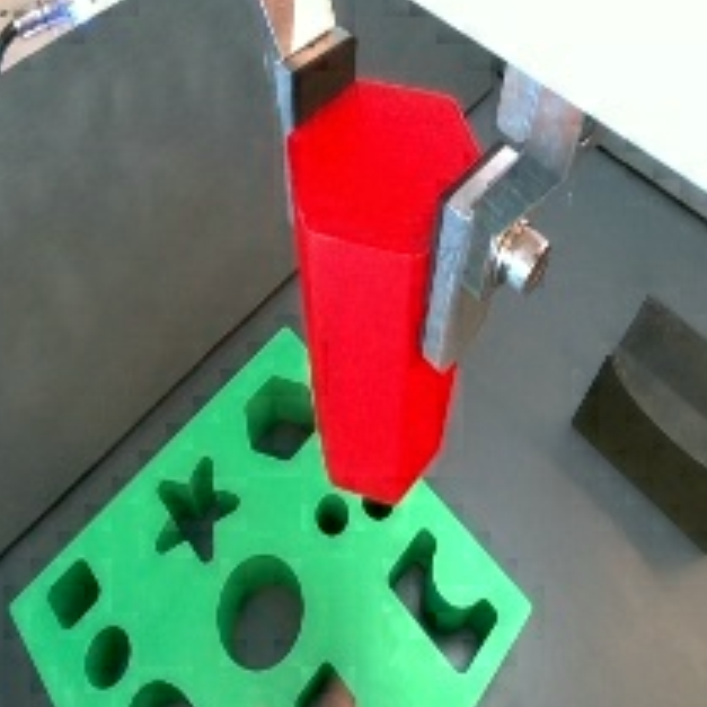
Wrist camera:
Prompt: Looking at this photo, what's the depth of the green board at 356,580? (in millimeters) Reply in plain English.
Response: The depth is 327mm.

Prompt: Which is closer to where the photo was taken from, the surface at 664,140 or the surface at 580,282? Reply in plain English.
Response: Should be the surface at 664,140.

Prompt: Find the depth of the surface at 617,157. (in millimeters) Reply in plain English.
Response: I'd estimate 572mm.

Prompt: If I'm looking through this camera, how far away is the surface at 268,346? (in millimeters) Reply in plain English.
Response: 402mm or so.

